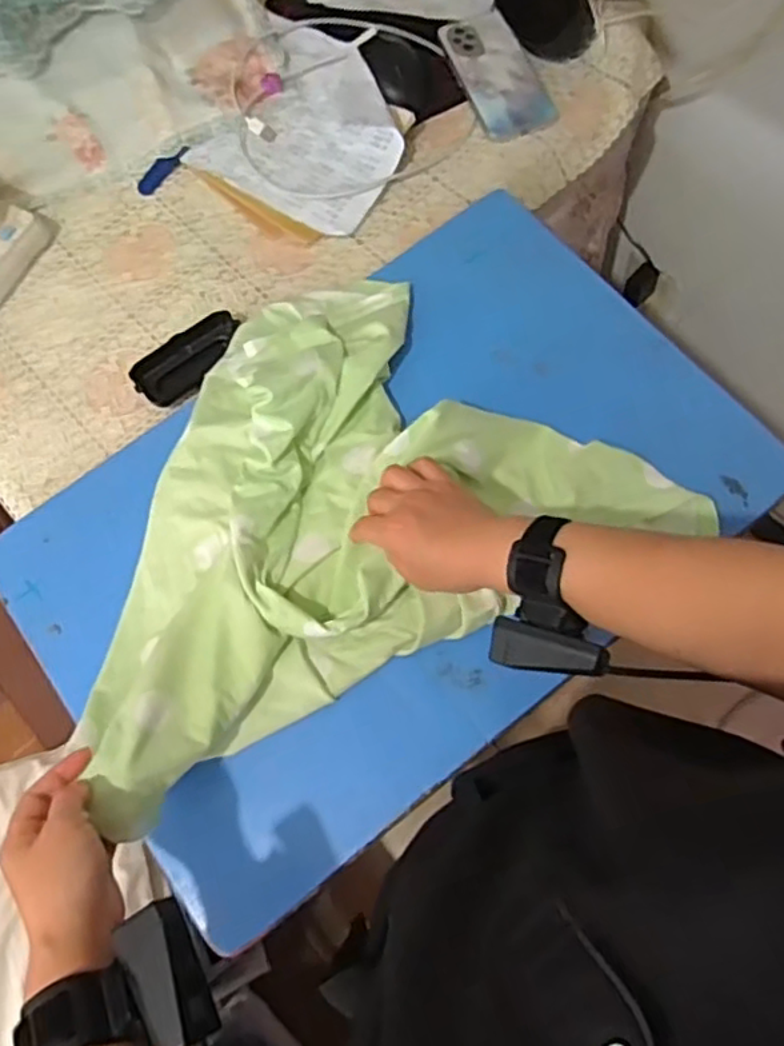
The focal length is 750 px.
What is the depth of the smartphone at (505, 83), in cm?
79.6
